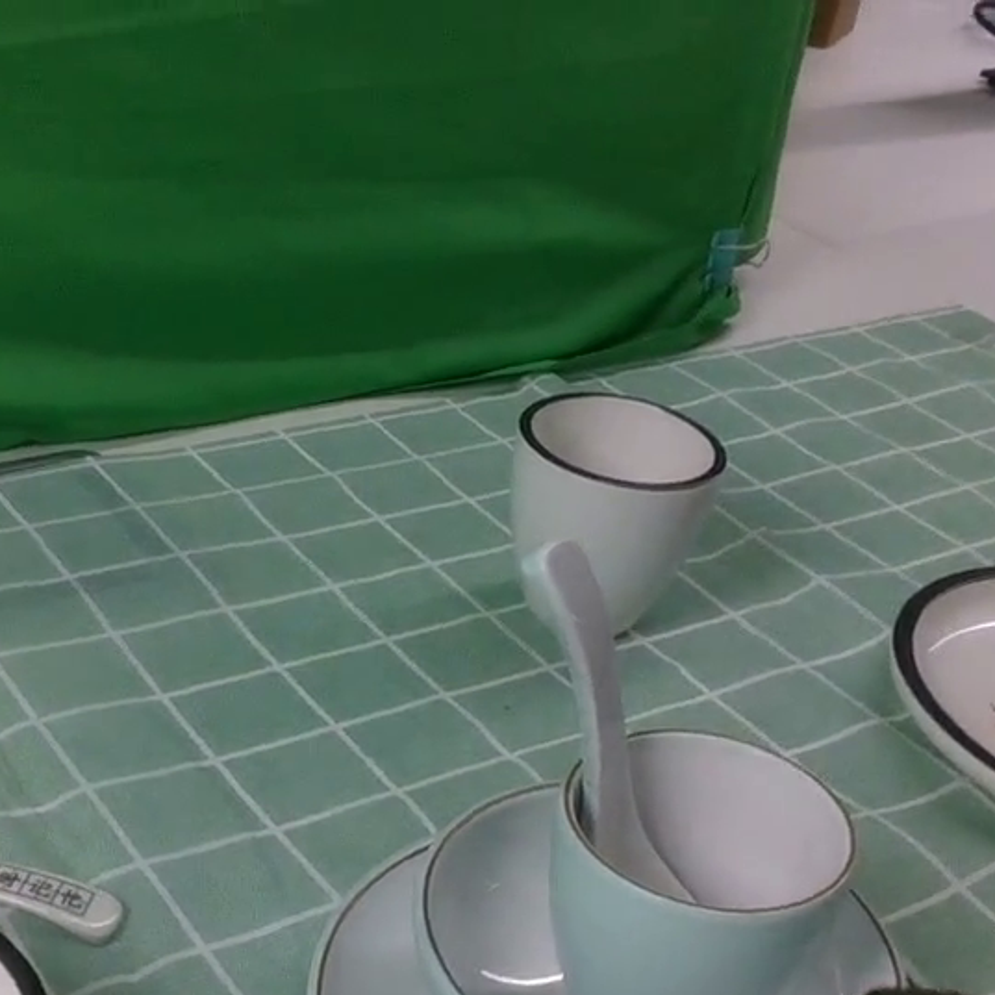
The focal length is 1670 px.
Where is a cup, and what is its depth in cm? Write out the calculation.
Pixel: (682, 966)
Endpoints: (550, 861), (812, 954)
Size in the image = √((812 − 550)² + (954 − 861)²) = 278 px
Real size ≈ 6.6 cm
Distance from the camera = focal length × real size / size in the image = 1670 × 6.6 / 278 = 39.6 cm
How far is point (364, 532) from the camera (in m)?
0.703
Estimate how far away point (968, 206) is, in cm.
119.7
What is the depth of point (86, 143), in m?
0.674
